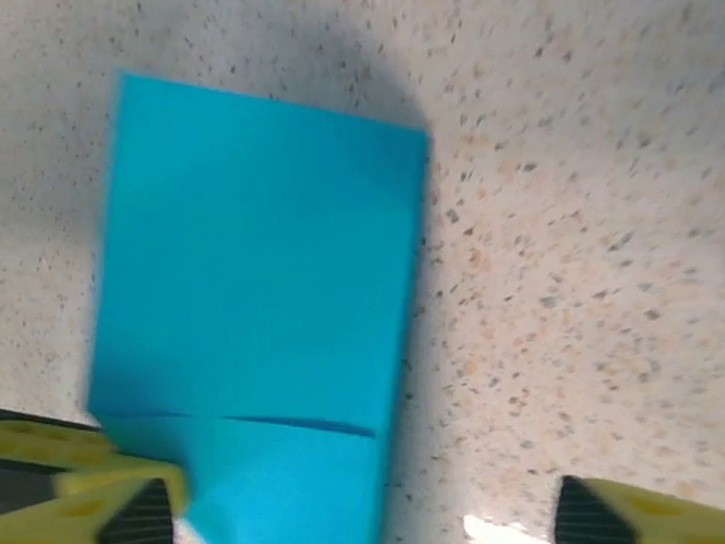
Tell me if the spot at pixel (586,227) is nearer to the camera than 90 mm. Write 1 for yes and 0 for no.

0

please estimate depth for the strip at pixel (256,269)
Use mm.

185

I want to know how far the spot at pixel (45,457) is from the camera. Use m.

0.16

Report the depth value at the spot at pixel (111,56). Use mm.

302

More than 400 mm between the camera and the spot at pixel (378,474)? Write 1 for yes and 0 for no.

0

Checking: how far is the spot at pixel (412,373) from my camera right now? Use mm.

197

